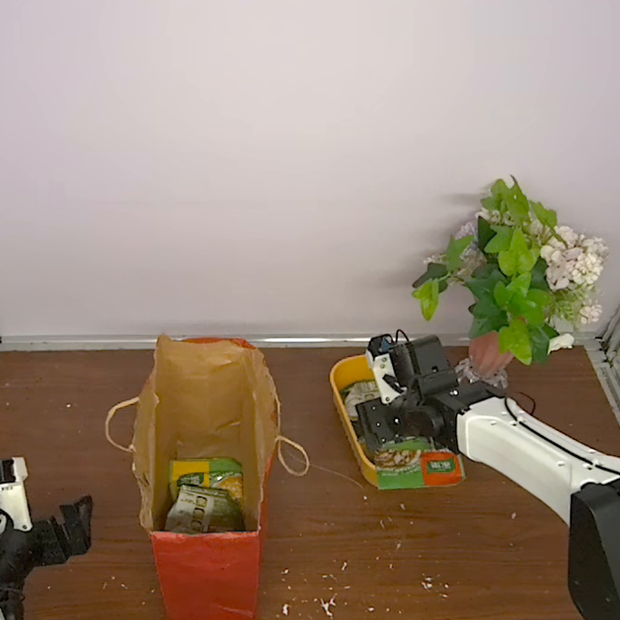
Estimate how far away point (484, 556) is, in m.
0.96
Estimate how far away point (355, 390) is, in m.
1.14
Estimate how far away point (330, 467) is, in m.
1.06
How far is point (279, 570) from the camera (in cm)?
94.4
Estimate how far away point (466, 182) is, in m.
1.00
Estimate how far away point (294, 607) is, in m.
0.91
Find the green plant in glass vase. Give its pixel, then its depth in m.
(515, 262), 0.888 m
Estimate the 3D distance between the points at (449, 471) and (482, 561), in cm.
13.8
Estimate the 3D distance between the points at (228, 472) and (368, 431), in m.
0.24
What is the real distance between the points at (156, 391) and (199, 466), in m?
0.22
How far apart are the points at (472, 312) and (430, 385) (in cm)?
22.2
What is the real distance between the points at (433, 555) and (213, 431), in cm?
38.0
